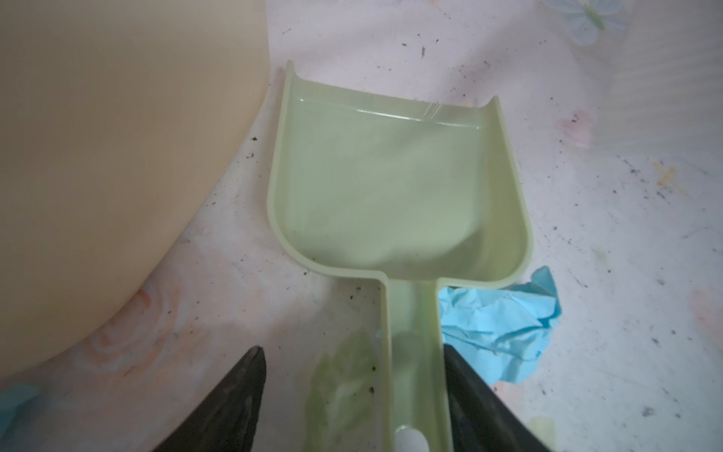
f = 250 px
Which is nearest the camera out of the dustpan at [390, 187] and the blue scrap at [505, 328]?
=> blue scrap
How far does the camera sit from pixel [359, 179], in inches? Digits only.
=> 5.5
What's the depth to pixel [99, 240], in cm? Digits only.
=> 7.2
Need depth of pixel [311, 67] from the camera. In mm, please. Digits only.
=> 160
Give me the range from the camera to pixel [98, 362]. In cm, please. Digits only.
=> 9.7
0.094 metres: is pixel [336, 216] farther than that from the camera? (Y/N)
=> Y
